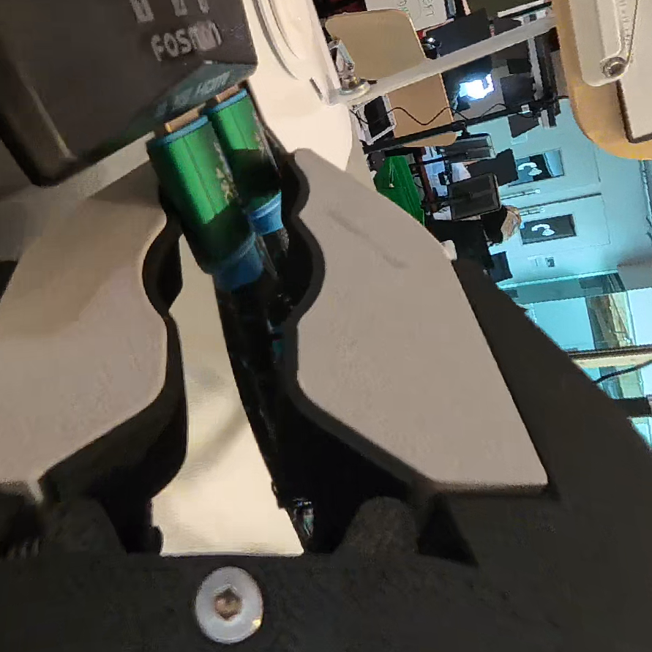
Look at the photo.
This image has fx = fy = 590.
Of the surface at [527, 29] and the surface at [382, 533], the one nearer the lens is the surface at [382, 533].
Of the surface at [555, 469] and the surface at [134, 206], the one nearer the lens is the surface at [555, 469].
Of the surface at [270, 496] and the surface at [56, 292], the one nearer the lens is the surface at [56, 292].
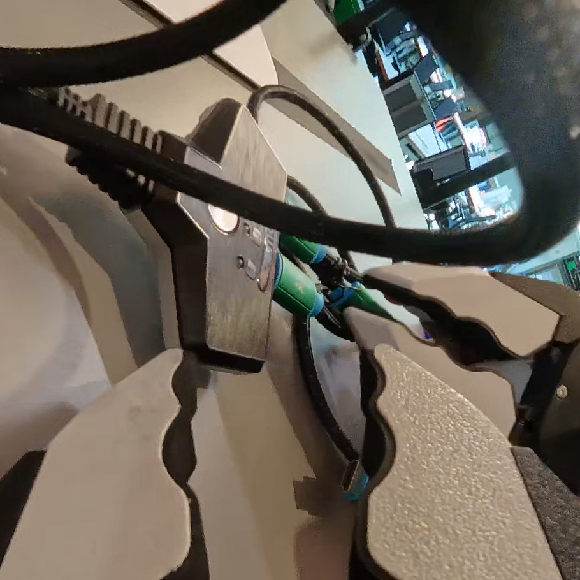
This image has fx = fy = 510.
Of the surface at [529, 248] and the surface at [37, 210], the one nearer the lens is the surface at [529, 248].
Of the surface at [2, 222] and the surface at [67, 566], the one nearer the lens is the surface at [67, 566].
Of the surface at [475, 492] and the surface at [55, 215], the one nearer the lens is the surface at [475, 492].
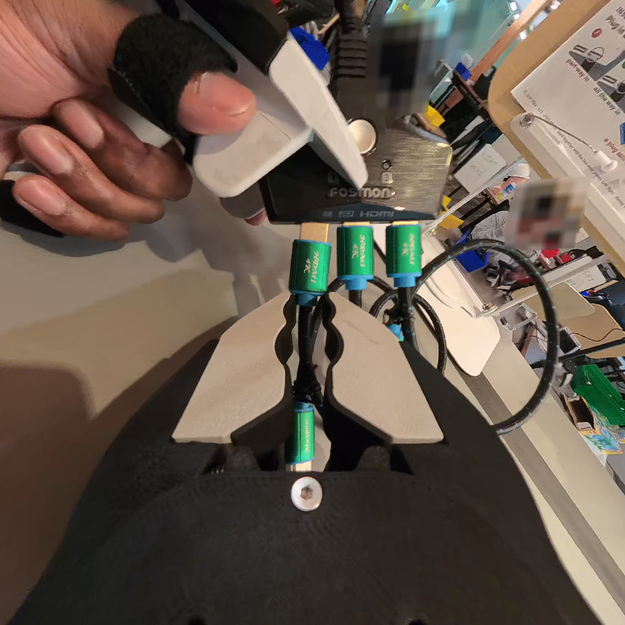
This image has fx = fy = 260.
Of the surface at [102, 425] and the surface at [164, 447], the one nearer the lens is the surface at [164, 447].
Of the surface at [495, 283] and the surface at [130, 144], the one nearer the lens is the surface at [130, 144].
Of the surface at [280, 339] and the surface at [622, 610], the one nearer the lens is the surface at [280, 339].
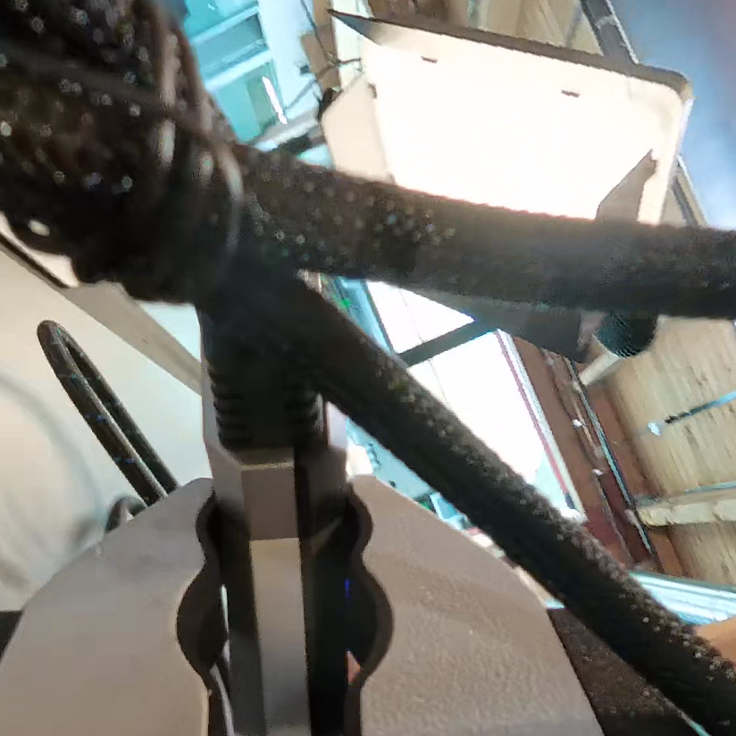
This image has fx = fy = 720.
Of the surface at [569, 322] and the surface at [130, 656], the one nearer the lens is the surface at [130, 656].
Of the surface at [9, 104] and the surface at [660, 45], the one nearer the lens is the surface at [9, 104].
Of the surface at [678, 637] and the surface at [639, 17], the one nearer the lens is the surface at [678, 637].
